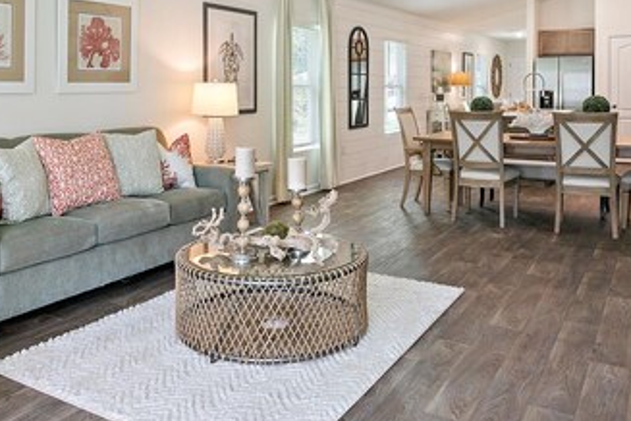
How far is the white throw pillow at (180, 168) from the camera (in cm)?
477.1
